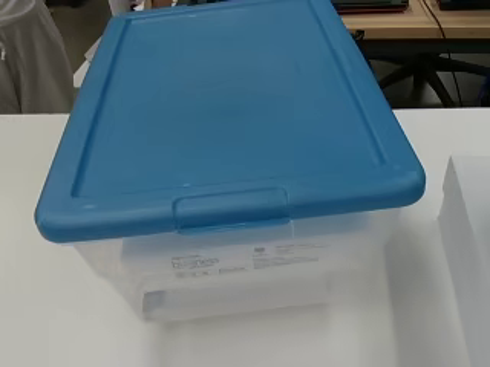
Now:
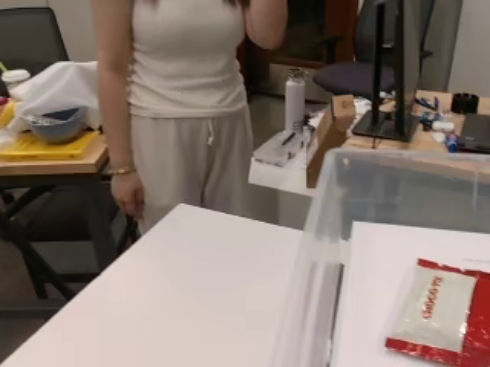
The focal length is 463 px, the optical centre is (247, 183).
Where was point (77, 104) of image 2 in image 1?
out of view
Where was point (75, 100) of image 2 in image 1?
out of view
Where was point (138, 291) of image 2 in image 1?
out of view
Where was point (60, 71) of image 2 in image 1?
out of view
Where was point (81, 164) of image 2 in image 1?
out of view
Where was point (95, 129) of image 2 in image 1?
out of view
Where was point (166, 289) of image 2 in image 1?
out of view
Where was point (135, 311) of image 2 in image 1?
out of view
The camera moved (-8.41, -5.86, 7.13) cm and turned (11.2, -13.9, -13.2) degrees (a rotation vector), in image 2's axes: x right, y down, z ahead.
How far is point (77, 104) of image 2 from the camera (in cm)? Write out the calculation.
Same point in image 1: out of view, so can't triangulate
Estimated depth: about 128.1 cm
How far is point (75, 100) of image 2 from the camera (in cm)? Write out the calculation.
Same point in image 1: out of view, so can't triangulate
Estimated depth: about 128.0 cm
